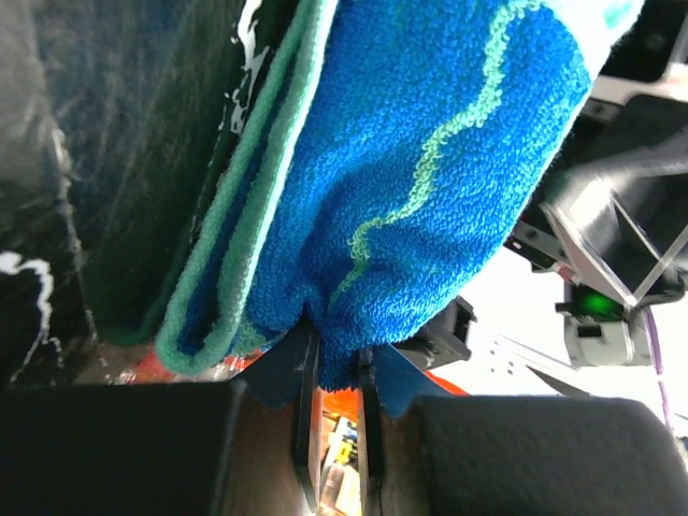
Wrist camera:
<question>Would you say pixel (168, 70) is behind pixel (619, 199), depth-wise, from the camera's view?</question>
<answer>No</answer>
<question>Estimate the distance between the camera and pixel (606, 85). In cm, please.</question>
<answer>22.5 centimetres</answer>
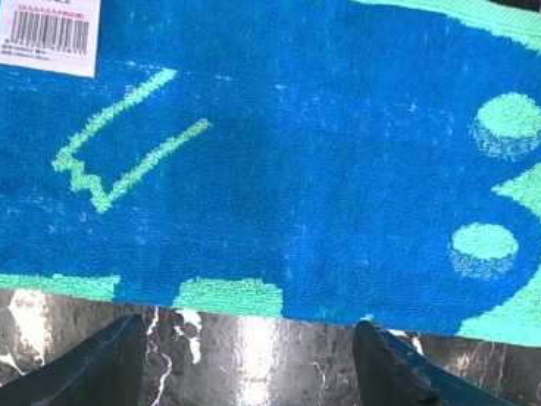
<question>Estimate the distance between the camera and pixel (425, 153). In cm, please.</question>
<answer>23.4 centimetres</answer>
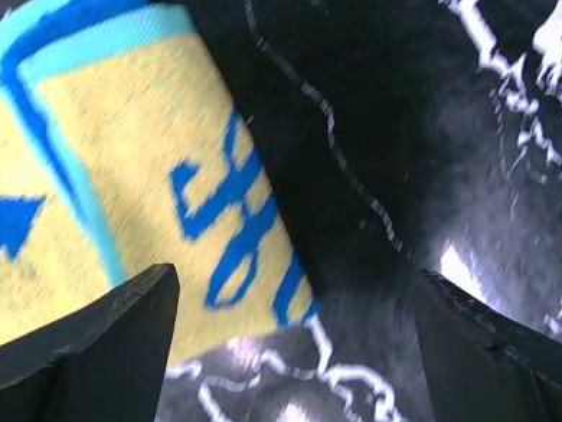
<question>Estimate the distance between the camera and pixel (376, 331). In cm, please.</question>
<answer>20.9 centimetres</answer>
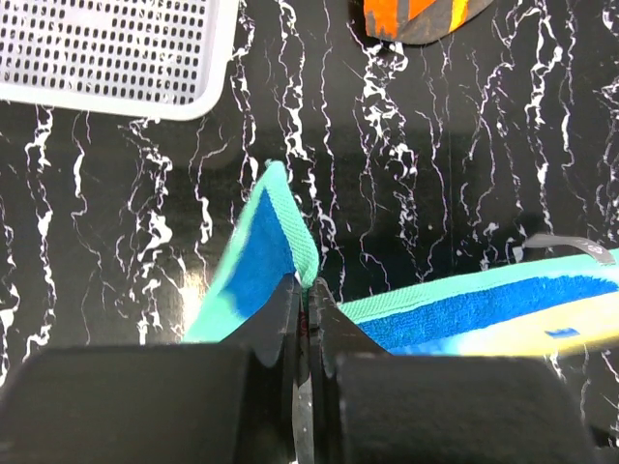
<question>Estimate the distance between the camera and pixel (597, 157). In cm, please.</question>
<answer>49.4 centimetres</answer>
